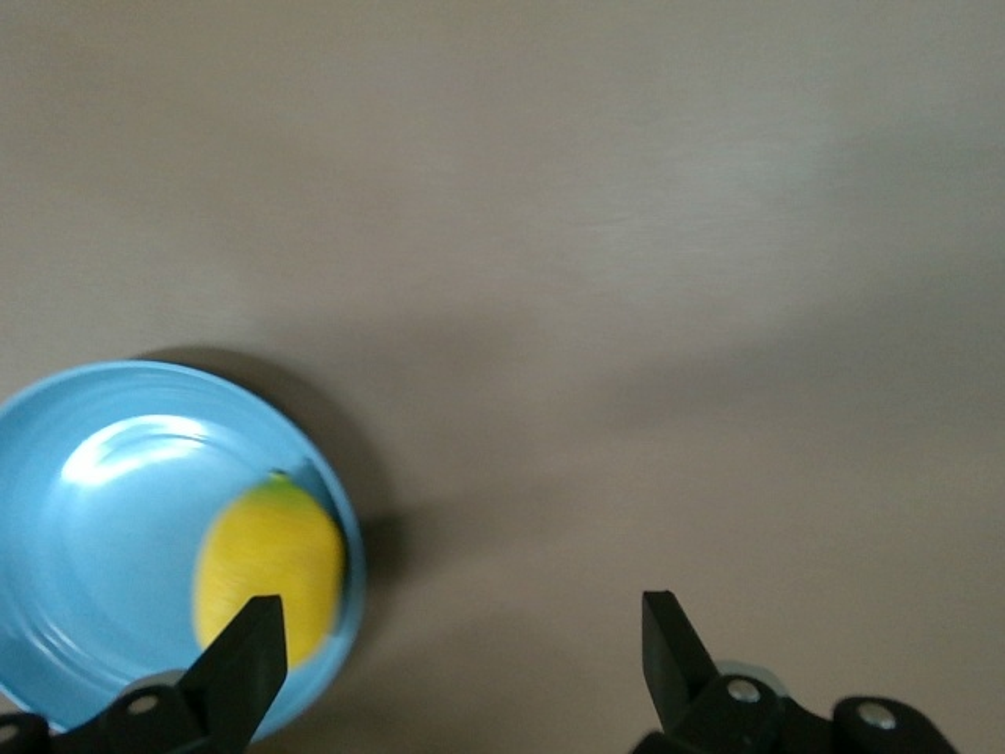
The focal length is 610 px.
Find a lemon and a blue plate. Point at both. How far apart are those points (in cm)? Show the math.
Lemon: pixel (274, 542), depth: about 25.8 cm
Blue plate: pixel (123, 454), depth: about 29.1 cm
Difference in the image plane: about 9.2 cm
Depth difference = 29.1 - 25.8 = 3.3 cm
Distance = sqrt(difference in the image plane^2 + depth difference^2) = sqrt(9.2^2 + 3.3^2) = 9.8 cm
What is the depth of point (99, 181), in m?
0.28
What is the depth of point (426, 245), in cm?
28.4
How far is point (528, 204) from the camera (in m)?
0.28
